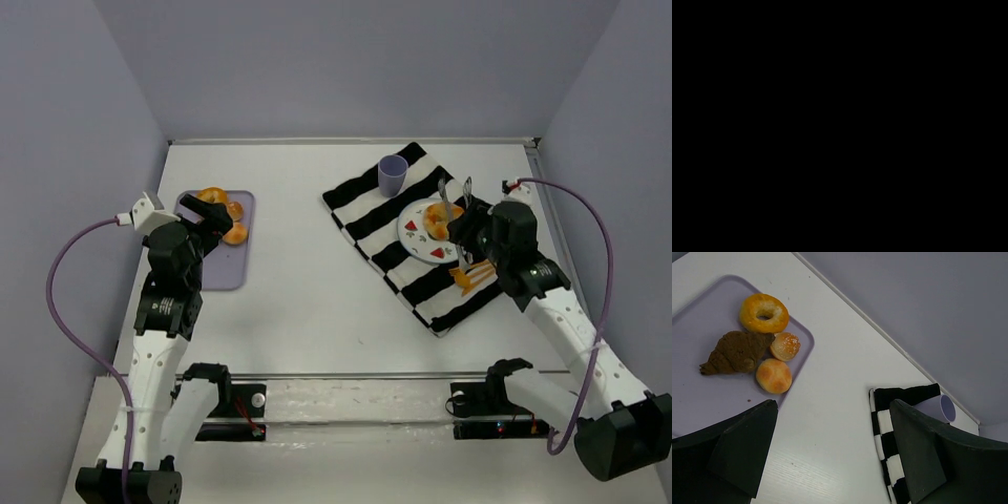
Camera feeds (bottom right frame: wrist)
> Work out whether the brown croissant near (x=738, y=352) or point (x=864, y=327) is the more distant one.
point (x=864, y=327)
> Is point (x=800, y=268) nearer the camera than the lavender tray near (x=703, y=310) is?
no
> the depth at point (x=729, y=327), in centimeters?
around 37 centimeters
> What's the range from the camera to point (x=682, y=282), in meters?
around 0.35 meters
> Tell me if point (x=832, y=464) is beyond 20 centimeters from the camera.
yes
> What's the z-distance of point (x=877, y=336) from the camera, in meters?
around 0.65 meters
